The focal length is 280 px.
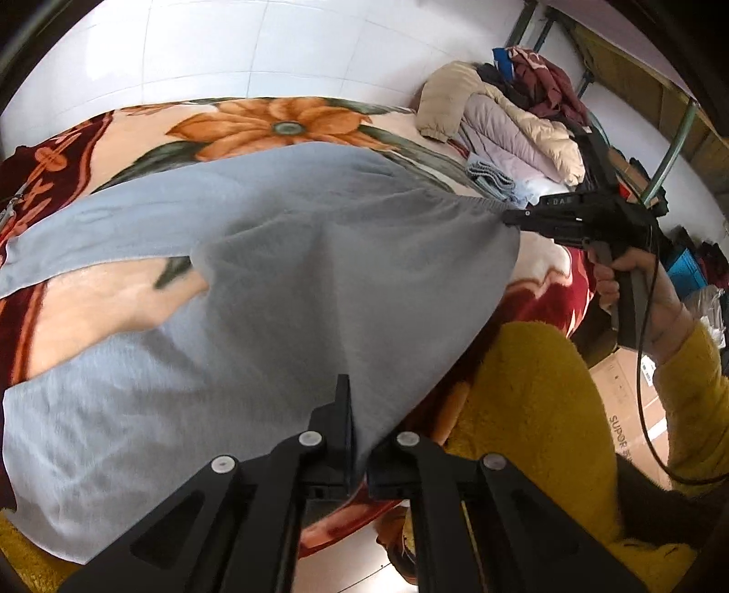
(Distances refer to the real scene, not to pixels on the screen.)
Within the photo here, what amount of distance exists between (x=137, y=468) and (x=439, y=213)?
36.3 centimetres

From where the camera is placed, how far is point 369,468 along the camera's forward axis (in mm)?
74

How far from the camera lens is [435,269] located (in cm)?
22.4

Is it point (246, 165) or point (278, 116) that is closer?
point (246, 165)

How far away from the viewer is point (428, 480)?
6.0cm

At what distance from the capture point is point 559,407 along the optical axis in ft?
0.560

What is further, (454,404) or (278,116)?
(278,116)

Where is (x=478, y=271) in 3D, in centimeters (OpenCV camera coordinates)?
(10.8, -3.5, 22.3)

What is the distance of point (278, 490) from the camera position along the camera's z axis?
57 mm

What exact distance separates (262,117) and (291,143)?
14.0 centimetres

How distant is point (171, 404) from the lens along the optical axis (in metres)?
0.148

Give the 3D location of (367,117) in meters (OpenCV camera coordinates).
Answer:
(0.038, -0.528, 0.625)

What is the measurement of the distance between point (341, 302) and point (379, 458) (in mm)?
134

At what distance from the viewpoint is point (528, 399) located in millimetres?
195

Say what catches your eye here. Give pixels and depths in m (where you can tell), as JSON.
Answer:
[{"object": "pants", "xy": [255, 292], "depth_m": 0.209}, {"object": "cardboard box", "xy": [629, 402]}, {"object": "blanket", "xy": [105, 310]}, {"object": "yellow sleeve", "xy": [693, 388]}, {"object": "black cable", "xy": [639, 380]}]

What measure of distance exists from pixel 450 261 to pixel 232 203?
0.777ft

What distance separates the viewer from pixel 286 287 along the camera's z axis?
0.215m

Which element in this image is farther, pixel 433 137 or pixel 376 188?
pixel 433 137
